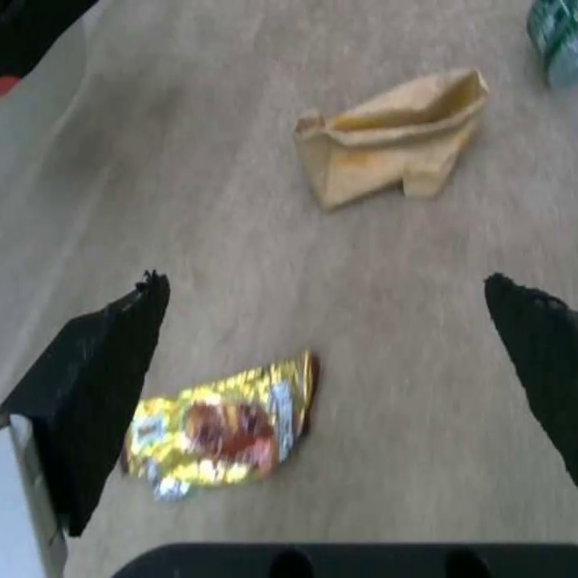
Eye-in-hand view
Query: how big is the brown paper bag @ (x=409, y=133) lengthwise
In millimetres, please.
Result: 171 mm
